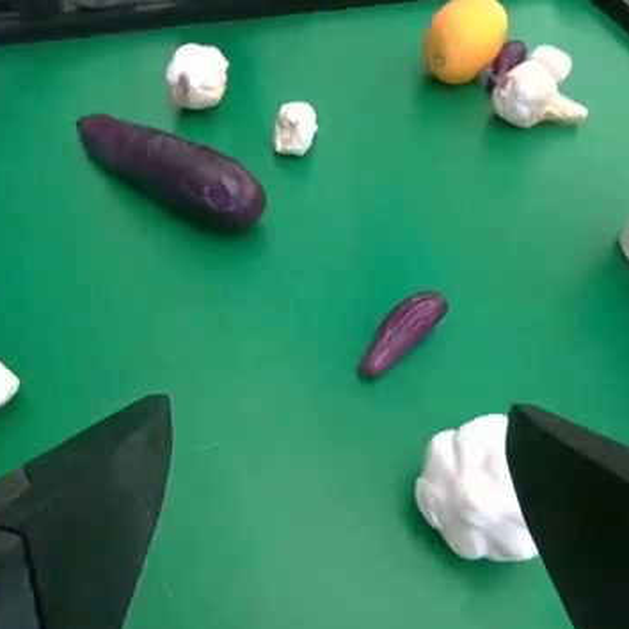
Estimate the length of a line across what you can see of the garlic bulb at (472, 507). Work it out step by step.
True size ≈ 5.1 cm
Edge pixels: (454, 429), (484, 559)
Size in the image = sqrt((484 - 454)^2 + (559 - 429)^2) = 133 px
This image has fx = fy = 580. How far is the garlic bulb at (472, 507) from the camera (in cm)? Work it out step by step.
Distance = focal length * true size / size in the image = 580 * 5.1 / 133 = 22.2 cm
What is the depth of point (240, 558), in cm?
23.9
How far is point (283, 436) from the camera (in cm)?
27.3
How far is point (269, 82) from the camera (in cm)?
45.5
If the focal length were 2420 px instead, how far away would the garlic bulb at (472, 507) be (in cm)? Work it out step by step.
Distance = focal length * true size / size in the image = 2420 * 5.1 / 133 = 92.8 cm
